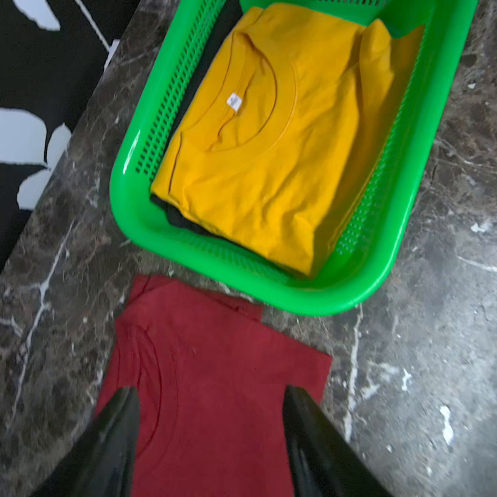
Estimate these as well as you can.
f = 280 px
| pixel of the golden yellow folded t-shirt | (270, 142) |
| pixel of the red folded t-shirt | (206, 344) |
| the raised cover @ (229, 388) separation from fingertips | Not in the image |
